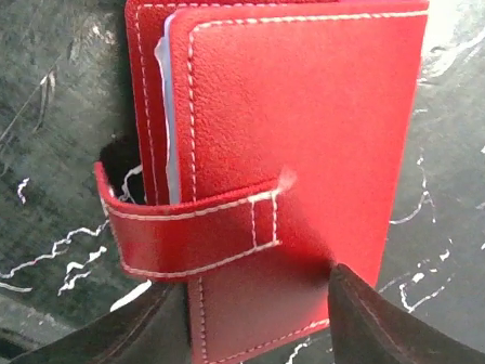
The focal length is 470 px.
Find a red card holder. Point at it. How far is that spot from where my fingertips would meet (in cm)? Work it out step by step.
Where the fingertips would meet: pixel (260, 273), depth ≈ 14.9 cm
Red card holder: pixel (295, 64), depth ≈ 10.9 cm
Forward = object depth - fingertip depth = 10.9 - 14.9 = -4.0 cm
Right of the fingertips ≈ 0.9 cm
Down from the fingertips ≈ -5.3 cm
Straight-line distance = sqrt(forward^2 + right^2 + down^2) = sqrt((-4.0)^2 + 0.9^2 + (-5.3)^2) = 6.7 cm
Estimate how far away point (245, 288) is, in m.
0.134
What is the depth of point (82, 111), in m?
0.140
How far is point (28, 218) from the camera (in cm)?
15.6
